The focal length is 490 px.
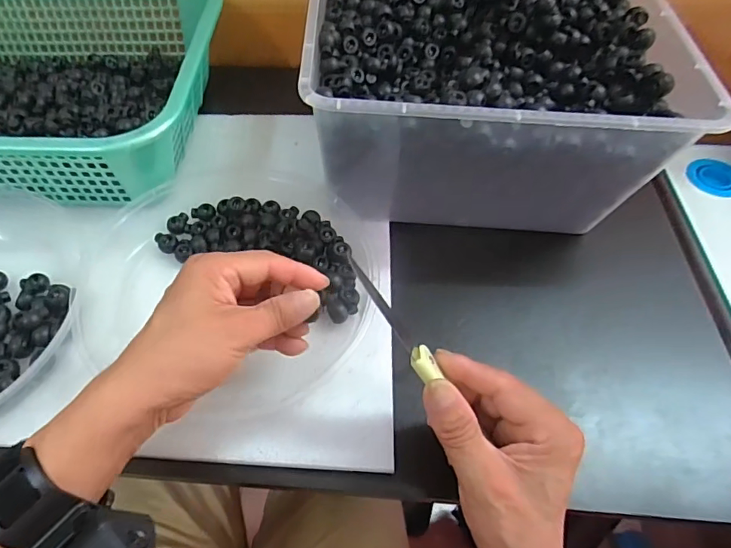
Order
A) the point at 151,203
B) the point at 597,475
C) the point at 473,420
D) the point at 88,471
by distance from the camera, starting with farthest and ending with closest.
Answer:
the point at 151,203 → the point at 597,475 → the point at 473,420 → the point at 88,471

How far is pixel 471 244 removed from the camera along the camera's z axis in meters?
0.487

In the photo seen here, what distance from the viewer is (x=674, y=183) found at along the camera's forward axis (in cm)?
67.1

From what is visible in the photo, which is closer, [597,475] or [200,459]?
[200,459]

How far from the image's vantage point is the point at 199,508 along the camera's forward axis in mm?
484

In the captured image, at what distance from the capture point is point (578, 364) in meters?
0.398

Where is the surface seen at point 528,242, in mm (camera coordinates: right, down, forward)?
(156, -31, 497)

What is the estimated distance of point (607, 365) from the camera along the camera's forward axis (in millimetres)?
402

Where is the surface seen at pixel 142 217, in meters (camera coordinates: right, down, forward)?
(-0.200, -0.050, 0.414)

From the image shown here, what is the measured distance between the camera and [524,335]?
0.413 m

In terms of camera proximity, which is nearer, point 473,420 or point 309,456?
point 473,420

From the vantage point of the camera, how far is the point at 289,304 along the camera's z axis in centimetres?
30.1

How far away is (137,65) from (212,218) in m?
0.259

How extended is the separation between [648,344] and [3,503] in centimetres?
45.4

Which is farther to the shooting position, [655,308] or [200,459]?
[655,308]

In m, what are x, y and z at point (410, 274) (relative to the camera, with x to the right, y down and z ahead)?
(0.037, 0.001, 0.436)

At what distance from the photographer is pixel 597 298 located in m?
0.455

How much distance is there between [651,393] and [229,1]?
22.42 inches

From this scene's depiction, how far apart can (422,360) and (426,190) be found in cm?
20.3

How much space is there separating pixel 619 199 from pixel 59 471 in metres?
0.448

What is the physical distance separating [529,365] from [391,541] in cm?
23.7

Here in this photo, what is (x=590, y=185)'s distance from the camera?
0.416m

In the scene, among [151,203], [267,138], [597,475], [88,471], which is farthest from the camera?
[267,138]
